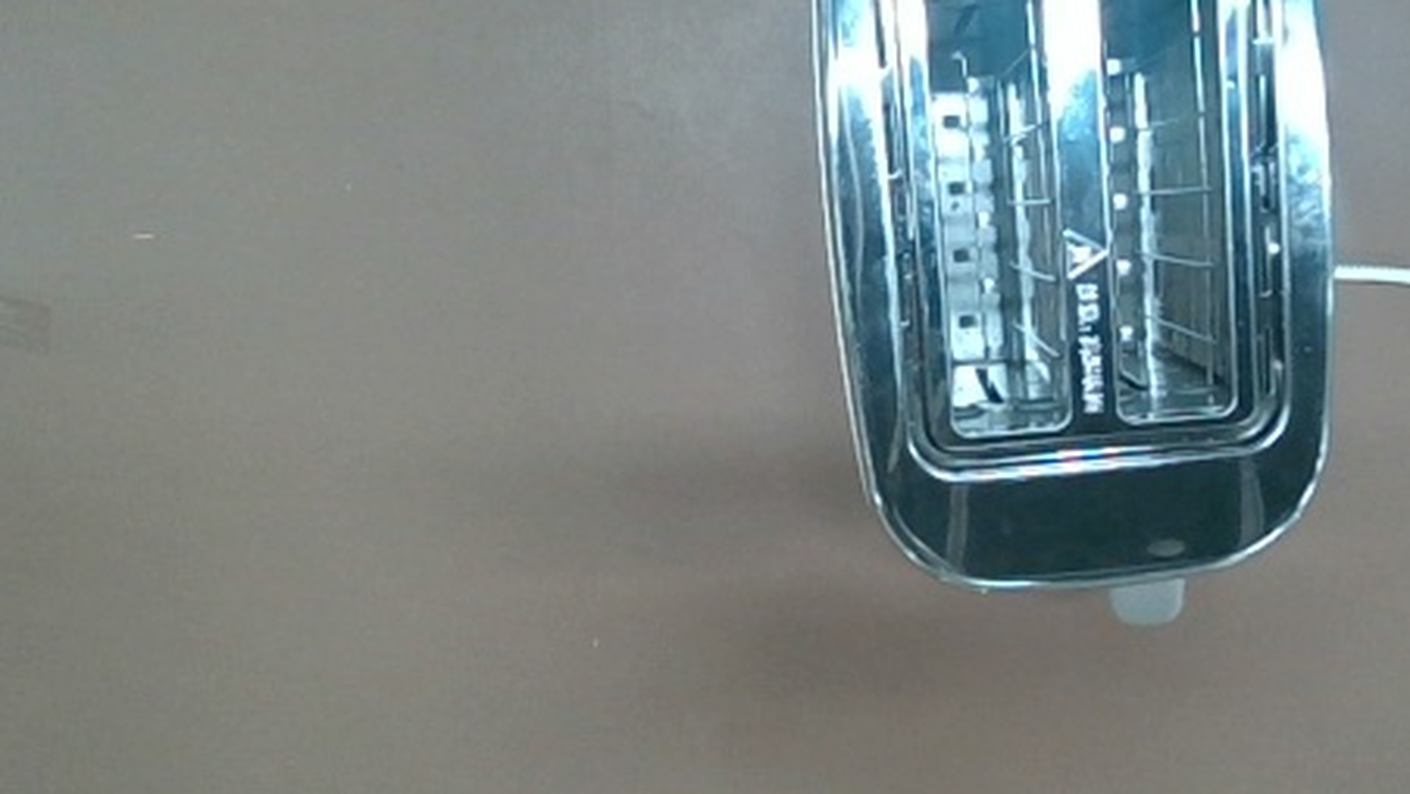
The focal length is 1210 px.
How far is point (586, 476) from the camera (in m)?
0.57
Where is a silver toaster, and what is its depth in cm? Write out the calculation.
Position in the image: (1073, 164)
Edge pixels: (823, 197), (1331, 159)
Size in the image = sqrt((1331 - 823)^2 + (197 - 159)^2) = 509 px
Physical size: about 15.5 cm
Depth = focal length * physical size / size in the image = 1210 * 15.5 / 509 = 36.8 cm
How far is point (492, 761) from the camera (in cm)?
58.9
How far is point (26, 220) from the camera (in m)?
0.55
